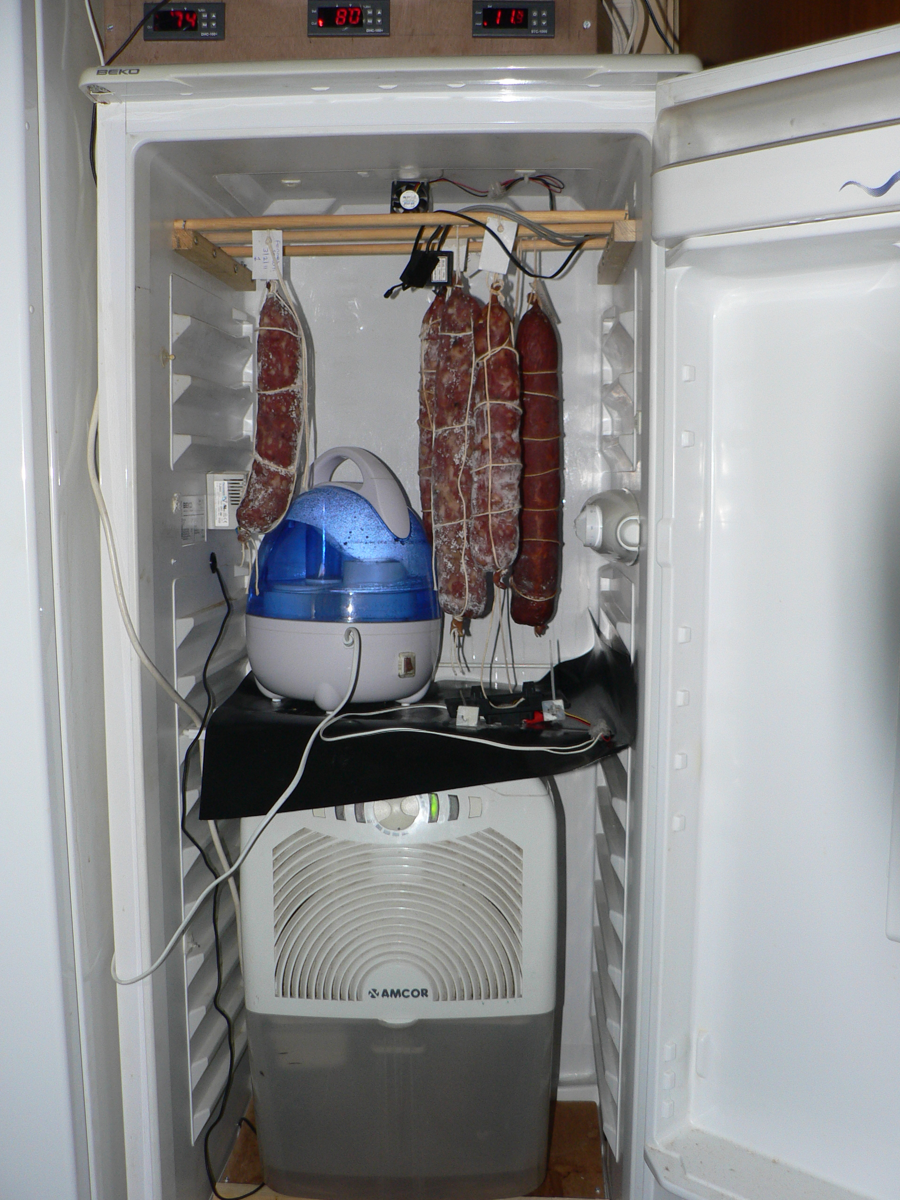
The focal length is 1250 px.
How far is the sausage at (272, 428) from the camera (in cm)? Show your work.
Opposite edges: (277, 282), (247, 541)
Physical size ≈ 26.5 cm
Size in the image = √((277 - 247)² + (541 - 282)²) = 261 px
Depth = focal length × physical size / size in the image = 1250 × 26.5 / 261 = 126.9 cm
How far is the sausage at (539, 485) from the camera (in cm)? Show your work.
Opposite edges: (541, 306), (535, 631)
Physical size ≈ 37.6 cm
Size in the image = √((541 - 535)² + (631 - 306)²) = 325 px
Depth = focal length × physical size / size in the image = 1250 × 37.6 / 325 = 144.6 cm
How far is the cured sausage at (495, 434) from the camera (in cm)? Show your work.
Opposite edges: (497, 289), (490, 572)
Physical size ≈ 28.9 cm
Size in the image = √((497 - 490)² + (572 - 289)²) = 283 px
Depth = focal length × physical size / size in the image = 1250 × 28.9 / 283 = 127.7 cm
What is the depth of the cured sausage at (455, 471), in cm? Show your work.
Opposite edges: (455, 285), (463, 617)
Physical size ≈ 35.8 cm
Size in the image = √((463 - 455)² + (617 - 285)²) = 332 px
Depth = focal length × physical size / size in the image = 1250 × 35.8 / 332 = 134.8 cm
